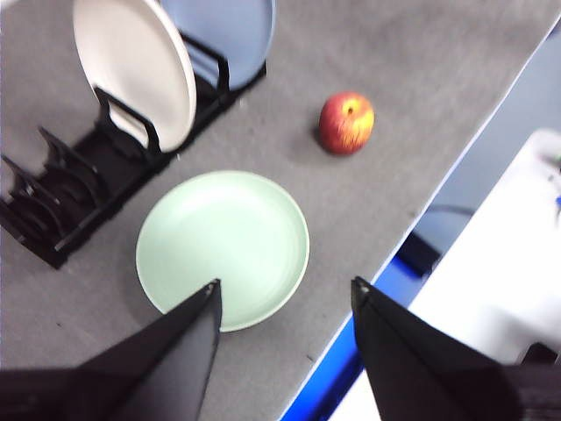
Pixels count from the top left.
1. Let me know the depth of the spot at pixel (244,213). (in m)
0.503 metres
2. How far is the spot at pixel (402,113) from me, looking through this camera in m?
0.585 metres
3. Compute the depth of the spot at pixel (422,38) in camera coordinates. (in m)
0.657 metres
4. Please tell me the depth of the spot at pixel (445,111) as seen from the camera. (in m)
0.585 metres
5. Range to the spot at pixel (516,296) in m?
0.456 metres
